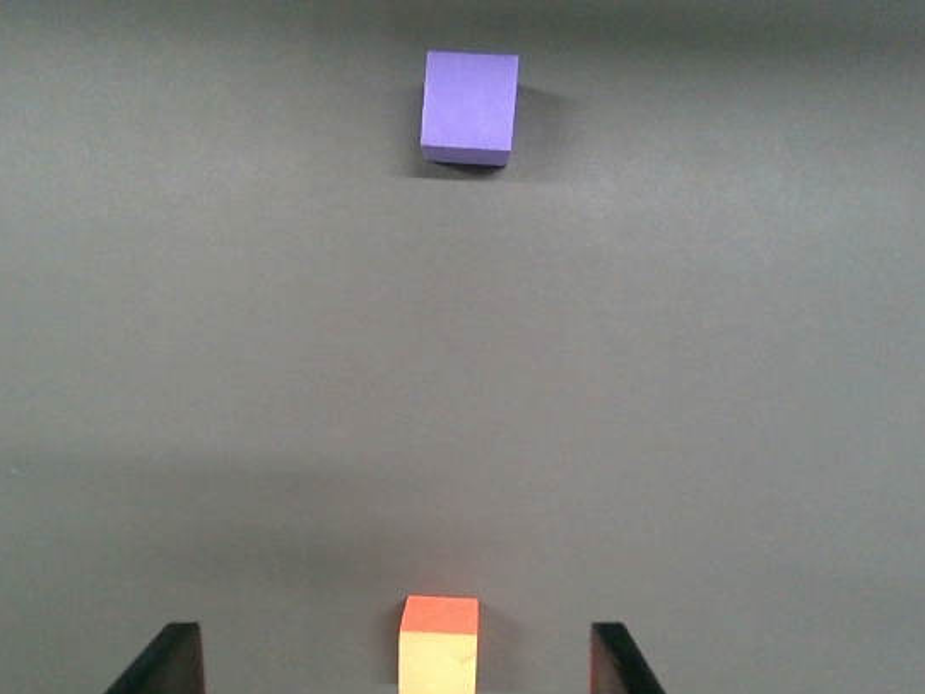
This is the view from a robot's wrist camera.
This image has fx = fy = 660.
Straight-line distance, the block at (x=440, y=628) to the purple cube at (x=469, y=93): 390 millimetres.
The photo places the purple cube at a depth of 442 millimetres.
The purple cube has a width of 61 millimetres.
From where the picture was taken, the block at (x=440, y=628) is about 516 millimetres away.
